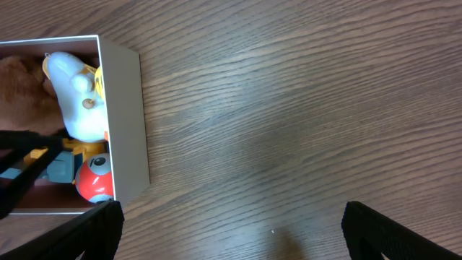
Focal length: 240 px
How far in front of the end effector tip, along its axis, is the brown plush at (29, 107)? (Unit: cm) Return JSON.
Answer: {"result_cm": 19.1}
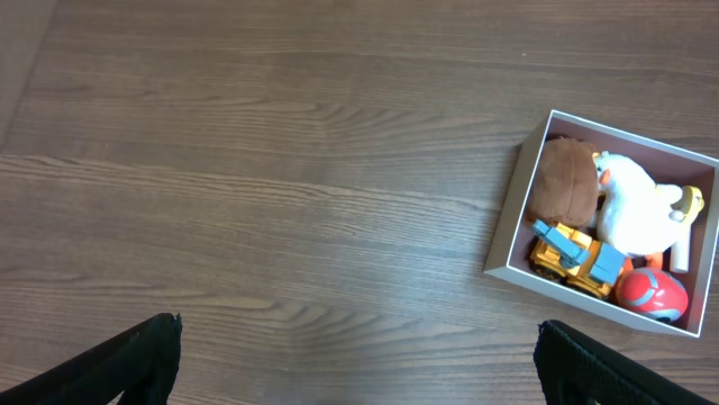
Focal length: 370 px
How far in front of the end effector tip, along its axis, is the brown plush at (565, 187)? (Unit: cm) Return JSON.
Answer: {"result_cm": 29.4}
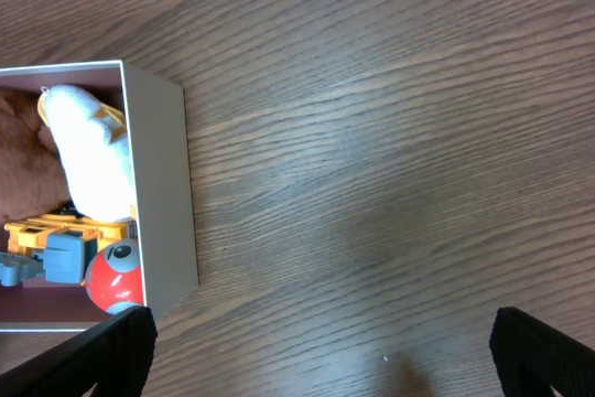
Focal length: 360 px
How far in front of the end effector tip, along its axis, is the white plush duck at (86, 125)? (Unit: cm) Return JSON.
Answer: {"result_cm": 19.8}
